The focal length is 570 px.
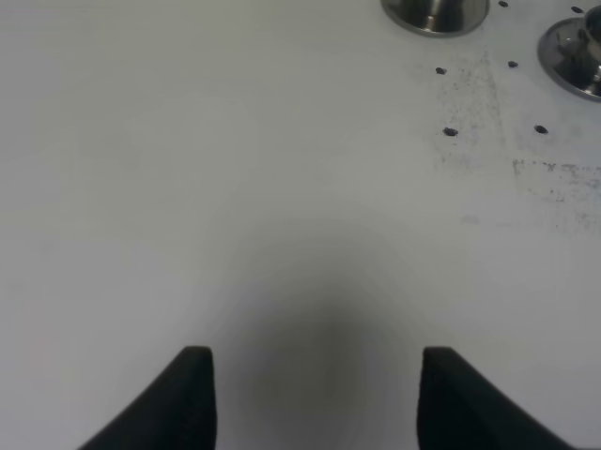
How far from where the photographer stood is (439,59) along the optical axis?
0.467 m

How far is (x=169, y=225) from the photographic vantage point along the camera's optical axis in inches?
14.00

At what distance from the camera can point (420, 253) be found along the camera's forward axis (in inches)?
14.11

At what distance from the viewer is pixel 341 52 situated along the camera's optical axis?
0.464 metres

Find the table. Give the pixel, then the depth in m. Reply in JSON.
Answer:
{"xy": [235, 187], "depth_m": 0.376}

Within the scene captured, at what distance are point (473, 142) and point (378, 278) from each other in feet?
0.464

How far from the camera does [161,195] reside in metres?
0.368

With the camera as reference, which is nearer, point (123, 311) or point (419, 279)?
point (123, 311)

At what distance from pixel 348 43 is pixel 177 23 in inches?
5.55

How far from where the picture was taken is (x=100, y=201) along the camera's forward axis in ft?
1.189

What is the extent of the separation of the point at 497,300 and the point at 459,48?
0.236 m

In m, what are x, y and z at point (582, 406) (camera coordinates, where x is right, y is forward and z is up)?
(0.150, 0.311, -0.096)

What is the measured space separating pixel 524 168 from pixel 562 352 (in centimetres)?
13.9

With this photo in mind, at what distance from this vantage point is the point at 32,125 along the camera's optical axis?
1.294 ft

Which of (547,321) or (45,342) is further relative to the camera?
(547,321)

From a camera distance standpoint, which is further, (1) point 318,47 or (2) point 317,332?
(1) point 318,47

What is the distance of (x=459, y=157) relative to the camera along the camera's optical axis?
40.8cm

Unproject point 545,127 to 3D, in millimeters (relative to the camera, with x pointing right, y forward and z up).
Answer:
(180, 432, 76)
